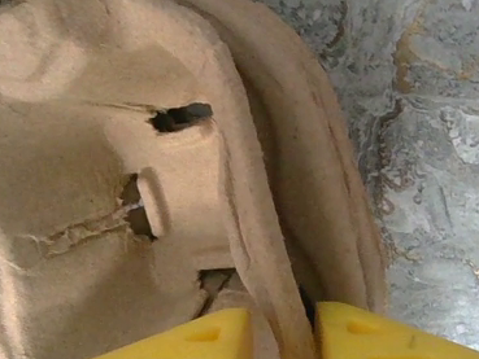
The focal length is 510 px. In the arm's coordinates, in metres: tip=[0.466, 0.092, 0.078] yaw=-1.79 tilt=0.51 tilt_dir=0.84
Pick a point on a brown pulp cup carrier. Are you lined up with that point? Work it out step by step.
Brown pulp cup carrier: at (144, 170)
Spot straight below the gripper: (283, 329)
Gap right in the image ~ -0.059 m
Gap up in the image ~ 0.017 m
Image right, in the arm's axes = (cos(yaw), sin(yaw)) = (cos(-1.79), sin(-1.79)) = (-0.217, -0.976)
Image up, in the arm's axes = (-sin(yaw), cos(yaw)) = (0.976, -0.217)
Move = gap right * image right + gap up * image up = -0.059 * (-0.217, -0.976) + 0.017 * (0.976, -0.217) = (0.029, 0.054) m
New position = tip + move = (0.466, 0.092) + (0.029, 0.054) = (0.495, 0.146) m
Distance to move = sqrt(0.029**2 + 0.054**2) = 0.061 m
Lined up (within 0.02 m)? 0.061 >= 0.02, so no
